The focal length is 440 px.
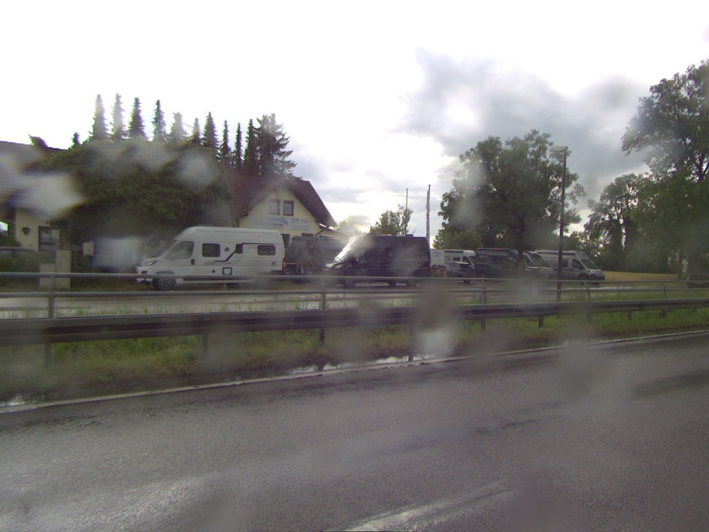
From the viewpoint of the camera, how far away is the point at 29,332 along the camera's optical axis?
555 cm

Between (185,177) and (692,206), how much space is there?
48.4 meters

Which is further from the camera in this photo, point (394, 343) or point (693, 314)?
point (693, 314)

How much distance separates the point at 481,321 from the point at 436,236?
49.5 metres

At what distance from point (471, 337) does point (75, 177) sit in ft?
59.3

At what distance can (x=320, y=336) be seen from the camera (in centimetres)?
844

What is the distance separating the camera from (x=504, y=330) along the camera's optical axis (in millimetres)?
9726

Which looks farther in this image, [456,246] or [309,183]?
[456,246]

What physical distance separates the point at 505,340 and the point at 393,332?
2329 millimetres

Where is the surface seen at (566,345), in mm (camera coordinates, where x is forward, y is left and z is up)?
(8404, -4173, -1501)

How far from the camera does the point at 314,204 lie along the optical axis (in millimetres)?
34257

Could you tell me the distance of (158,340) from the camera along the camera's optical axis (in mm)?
7326

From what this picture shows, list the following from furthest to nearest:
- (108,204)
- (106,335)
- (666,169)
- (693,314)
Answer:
(666,169) → (108,204) → (693,314) → (106,335)

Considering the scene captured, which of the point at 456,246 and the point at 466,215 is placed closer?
the point at 466,215

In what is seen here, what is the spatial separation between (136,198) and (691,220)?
167 ft

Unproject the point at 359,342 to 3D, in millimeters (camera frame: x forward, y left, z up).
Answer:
(7784, -95, -1323)

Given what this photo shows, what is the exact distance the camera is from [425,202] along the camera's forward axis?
30065 millimetres

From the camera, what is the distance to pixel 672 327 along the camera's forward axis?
12395mm

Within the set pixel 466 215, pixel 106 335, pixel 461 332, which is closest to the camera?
pixel 106 335

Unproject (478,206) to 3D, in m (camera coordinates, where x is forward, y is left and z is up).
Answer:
(27.98, -8.01, 3.68)

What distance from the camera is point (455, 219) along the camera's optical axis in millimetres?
29007

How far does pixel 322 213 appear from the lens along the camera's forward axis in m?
36.0

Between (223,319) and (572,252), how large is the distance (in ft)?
117
